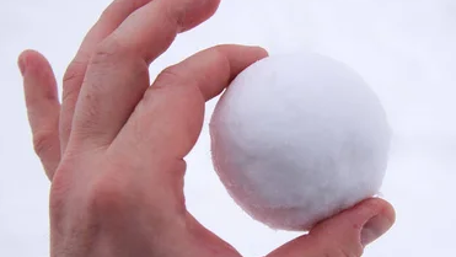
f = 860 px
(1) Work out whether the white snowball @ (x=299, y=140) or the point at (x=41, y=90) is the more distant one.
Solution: The point at (x=41, y=90)
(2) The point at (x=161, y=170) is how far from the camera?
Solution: 32.6 centimetres
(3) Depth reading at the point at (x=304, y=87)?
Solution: 35.2 centimetres
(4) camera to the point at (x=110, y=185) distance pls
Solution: 32.1 centimetres
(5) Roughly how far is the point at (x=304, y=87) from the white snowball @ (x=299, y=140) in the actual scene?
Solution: 2.3 centimetres
